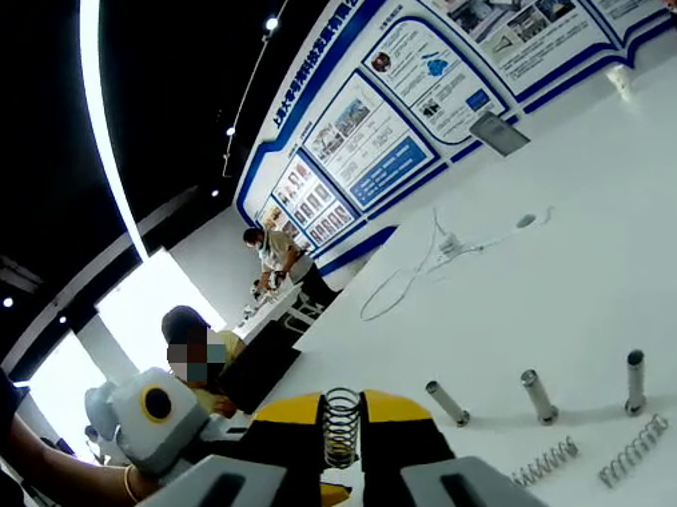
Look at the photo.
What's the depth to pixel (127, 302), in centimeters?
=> 353.9cm from the camera.
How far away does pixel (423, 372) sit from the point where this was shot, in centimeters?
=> The depth is 31.0cm.
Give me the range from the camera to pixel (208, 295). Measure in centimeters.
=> About 442.2cm from the camera.
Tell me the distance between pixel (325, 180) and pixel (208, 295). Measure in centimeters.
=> That's roughly 286.7cm.
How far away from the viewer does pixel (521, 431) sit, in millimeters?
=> The camera is 148mm from pixel (521, 431).
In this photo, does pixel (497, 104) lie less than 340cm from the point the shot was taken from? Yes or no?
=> yes
